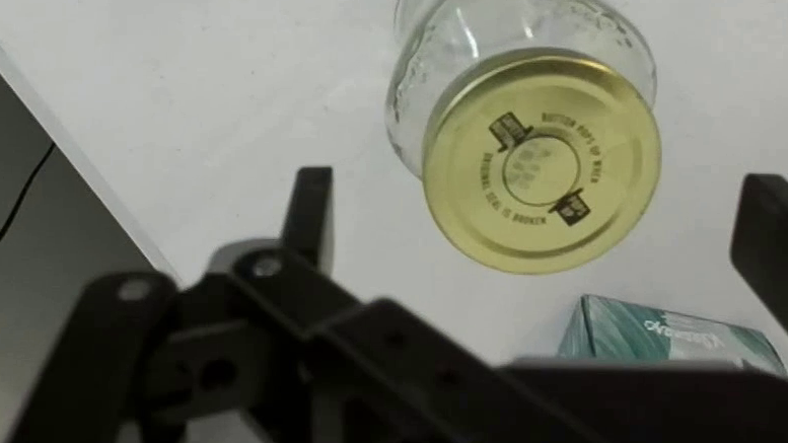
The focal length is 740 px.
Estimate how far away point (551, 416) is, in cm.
7.6
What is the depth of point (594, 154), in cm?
19.7
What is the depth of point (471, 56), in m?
0.220
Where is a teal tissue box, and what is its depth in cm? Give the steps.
Location: (656, 336)
Endpoints: (567, 326), (773, 347)
Size in pixels = √((773 − 567)² + (347 − 326)²) = 207 px
Real size ≈ 11.7 cm
Distance = focal length × real size ÷ size in pixels = 740 × 11.7 ÷ 207 = 41.8 cm
